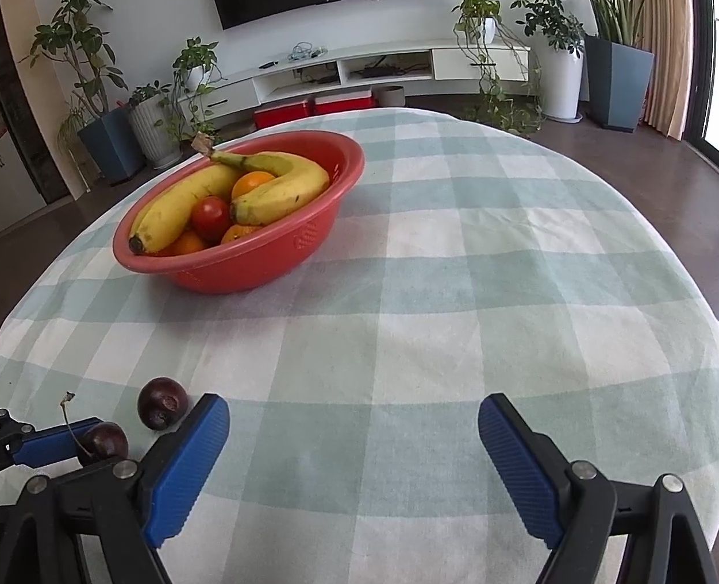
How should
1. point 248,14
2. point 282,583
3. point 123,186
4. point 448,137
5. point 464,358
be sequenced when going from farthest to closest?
point 123,186, point 248,14, point 448,137, point 464,358, point 282,583

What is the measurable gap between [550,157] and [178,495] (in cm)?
39.9

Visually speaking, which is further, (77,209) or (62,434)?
(77,209)

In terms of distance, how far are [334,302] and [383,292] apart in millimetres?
30

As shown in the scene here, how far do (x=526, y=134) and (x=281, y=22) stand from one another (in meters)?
1.566

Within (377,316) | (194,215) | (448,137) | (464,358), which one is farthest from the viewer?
(448,137)

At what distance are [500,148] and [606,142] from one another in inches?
66.61

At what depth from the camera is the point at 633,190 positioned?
1.087 meters

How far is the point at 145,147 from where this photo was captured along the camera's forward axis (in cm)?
189.0

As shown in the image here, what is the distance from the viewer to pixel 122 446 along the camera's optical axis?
0.132m

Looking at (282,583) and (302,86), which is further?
(302,86)

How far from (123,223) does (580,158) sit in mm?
1686

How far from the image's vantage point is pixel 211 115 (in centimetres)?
178.6

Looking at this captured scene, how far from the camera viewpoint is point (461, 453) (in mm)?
134

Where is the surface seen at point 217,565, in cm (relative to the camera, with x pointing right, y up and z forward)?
(-6.1, -11.8, 10.8)

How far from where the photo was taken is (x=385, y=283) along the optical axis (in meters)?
0.214

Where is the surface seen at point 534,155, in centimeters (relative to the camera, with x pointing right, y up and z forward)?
(18.5, 14.4, 31.9)

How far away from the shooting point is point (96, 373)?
19.8 cm

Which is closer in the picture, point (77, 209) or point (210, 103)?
point (210, 103)

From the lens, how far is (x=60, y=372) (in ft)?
0.661

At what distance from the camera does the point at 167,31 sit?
1.602 metres

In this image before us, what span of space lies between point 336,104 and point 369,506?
6.923 feet

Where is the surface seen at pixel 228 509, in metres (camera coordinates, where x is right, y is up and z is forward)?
(-0.059, -0.097, 0.129)
